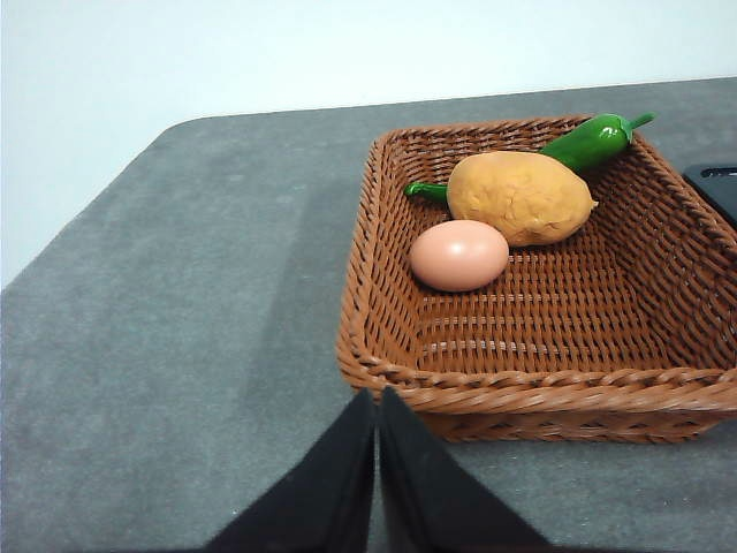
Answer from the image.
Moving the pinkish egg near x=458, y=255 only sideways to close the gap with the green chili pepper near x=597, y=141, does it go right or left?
right

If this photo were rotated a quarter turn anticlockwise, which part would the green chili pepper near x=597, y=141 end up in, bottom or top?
top

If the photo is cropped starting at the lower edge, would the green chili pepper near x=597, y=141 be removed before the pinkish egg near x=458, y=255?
no

